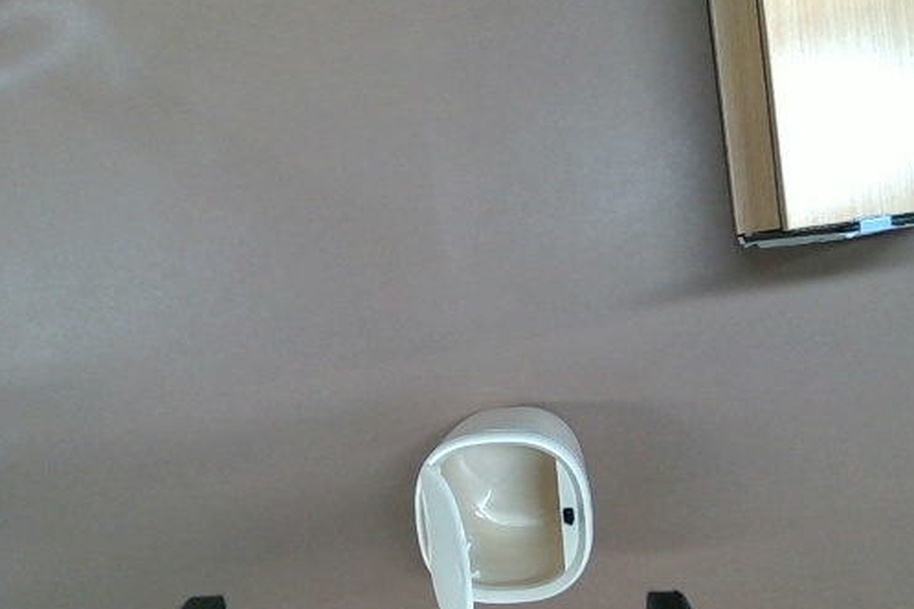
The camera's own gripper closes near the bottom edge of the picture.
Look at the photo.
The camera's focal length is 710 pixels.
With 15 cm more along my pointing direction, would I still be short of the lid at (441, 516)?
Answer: Yes.
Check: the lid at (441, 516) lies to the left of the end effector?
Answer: Yes.
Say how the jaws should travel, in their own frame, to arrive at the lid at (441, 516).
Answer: 2.8 cm left / 12.5 cm down / 36.8 cm forward.
